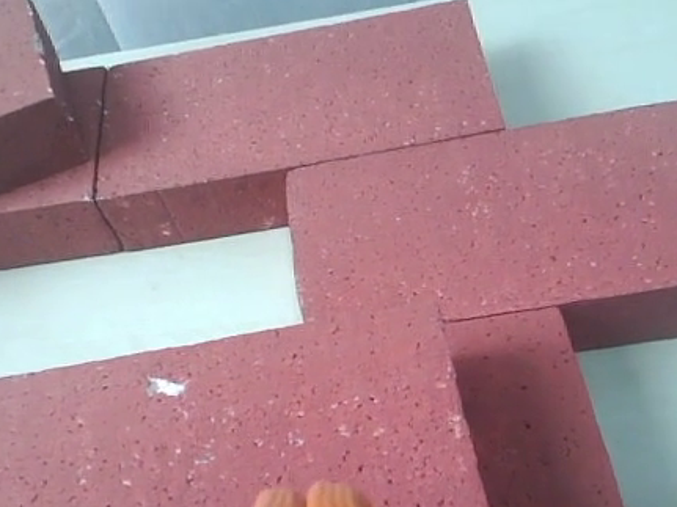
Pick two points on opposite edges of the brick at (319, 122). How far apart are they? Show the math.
True size ≈ 23.3 cm
Endpoints: (101, 164), (491, 89)
Size in the image = √((491 - 101)² + (164 - 89)²) = 397 px
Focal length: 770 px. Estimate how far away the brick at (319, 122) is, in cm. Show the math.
Depth = focal length · true size / size in the image = 770 · 23.3 / 397 = 45.2 cm
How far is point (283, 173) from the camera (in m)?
0.443
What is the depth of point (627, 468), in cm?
37.2
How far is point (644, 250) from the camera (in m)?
0.375
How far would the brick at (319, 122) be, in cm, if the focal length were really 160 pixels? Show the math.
Depth = focal length · true size / size in the image = 160 · 23.3 / 397 = 9.4 cm
